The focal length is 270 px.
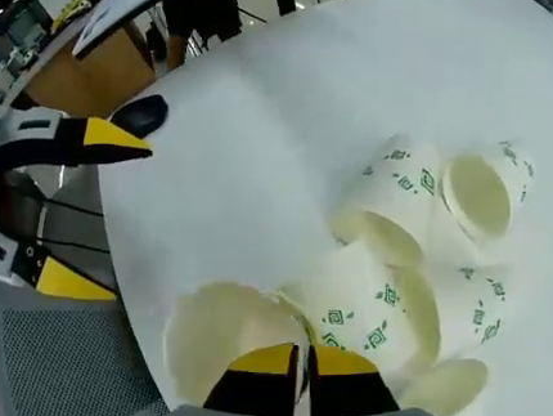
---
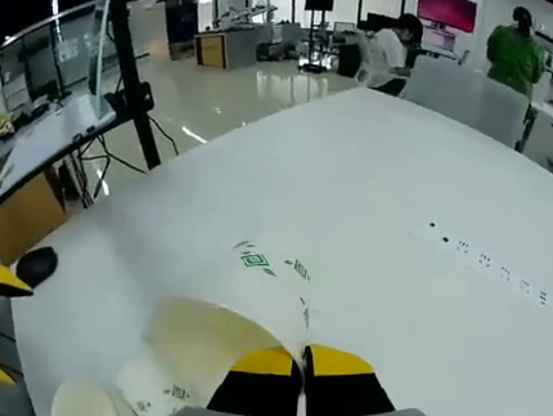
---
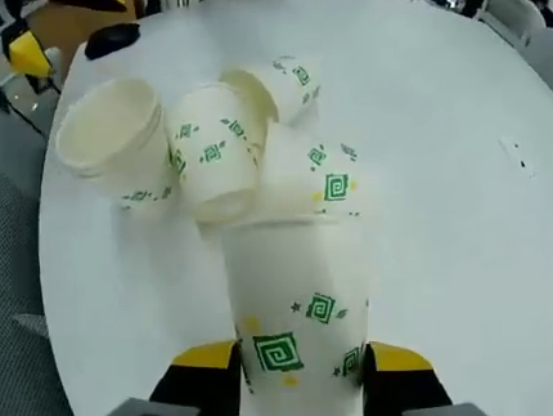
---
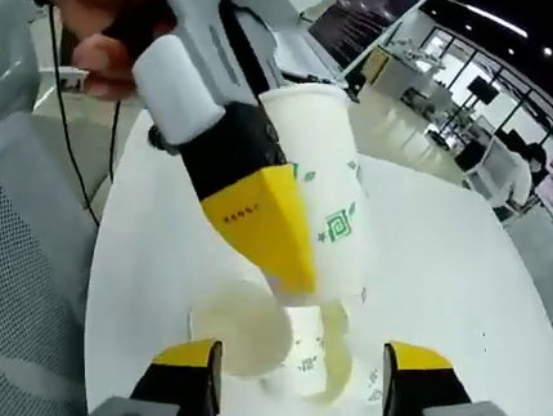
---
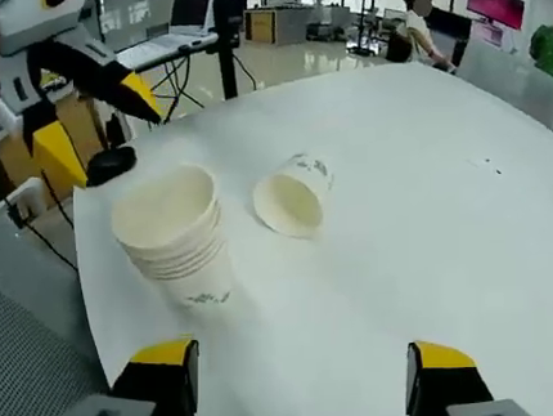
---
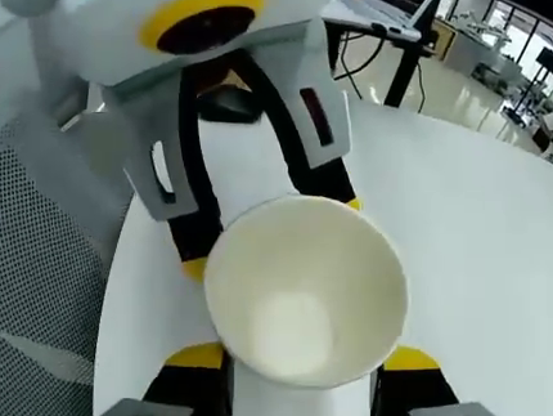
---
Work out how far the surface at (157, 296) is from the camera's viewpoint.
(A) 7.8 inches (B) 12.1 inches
(A)

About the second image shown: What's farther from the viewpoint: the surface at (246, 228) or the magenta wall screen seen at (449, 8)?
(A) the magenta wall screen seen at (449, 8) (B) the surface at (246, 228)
(A)

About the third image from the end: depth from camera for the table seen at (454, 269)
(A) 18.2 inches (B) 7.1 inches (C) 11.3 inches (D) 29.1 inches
(A)

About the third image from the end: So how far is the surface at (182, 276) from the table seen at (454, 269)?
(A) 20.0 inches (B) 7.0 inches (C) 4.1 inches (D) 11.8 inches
(A)

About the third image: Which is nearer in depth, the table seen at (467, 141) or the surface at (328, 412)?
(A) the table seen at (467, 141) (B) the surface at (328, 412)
(B)

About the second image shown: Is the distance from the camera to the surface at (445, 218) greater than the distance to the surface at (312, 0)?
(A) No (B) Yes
(A)

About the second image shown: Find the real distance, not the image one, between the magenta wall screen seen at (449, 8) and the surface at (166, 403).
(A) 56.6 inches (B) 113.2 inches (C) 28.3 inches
(B)

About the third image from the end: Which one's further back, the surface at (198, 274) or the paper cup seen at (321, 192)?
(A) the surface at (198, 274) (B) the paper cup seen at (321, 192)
(A)

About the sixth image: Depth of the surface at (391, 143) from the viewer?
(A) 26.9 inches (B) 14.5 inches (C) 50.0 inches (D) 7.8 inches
(B)

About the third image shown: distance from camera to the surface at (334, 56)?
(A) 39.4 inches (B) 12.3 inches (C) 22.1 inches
(B)

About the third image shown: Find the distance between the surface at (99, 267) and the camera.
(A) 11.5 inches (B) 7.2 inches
(B)

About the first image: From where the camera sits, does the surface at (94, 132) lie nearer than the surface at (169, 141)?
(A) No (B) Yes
(B)

